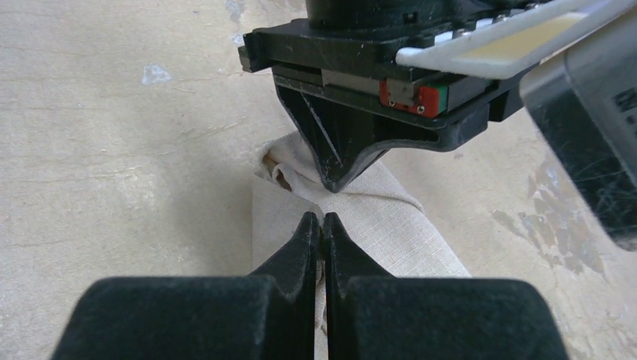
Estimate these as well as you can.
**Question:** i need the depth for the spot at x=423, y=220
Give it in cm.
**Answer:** 22 cm from the camera.

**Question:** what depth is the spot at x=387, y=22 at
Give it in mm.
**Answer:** 101 mm from the camera.

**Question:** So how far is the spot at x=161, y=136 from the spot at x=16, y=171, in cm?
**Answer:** Around 7 cm, point to point.

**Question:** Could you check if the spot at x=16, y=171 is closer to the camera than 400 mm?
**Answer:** yes

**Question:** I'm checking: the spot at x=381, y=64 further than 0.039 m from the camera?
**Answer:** yes

